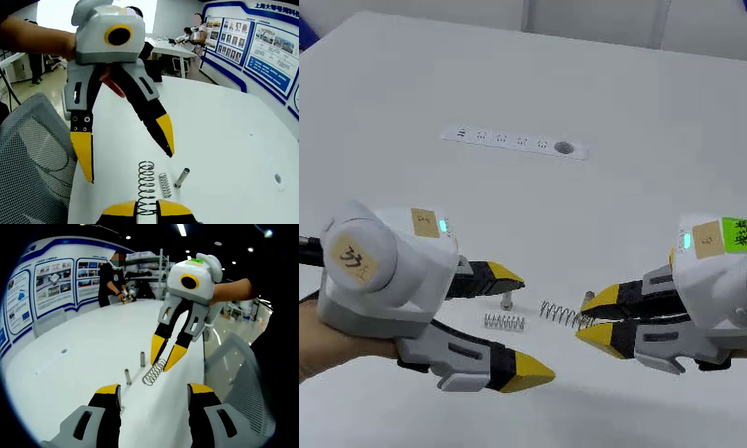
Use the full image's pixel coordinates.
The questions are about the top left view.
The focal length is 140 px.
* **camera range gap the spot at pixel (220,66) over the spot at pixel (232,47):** 51.5 cm
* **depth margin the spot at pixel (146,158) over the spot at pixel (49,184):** 10.4 cm
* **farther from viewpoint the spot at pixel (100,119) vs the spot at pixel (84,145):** the spot at pixel (100,119)
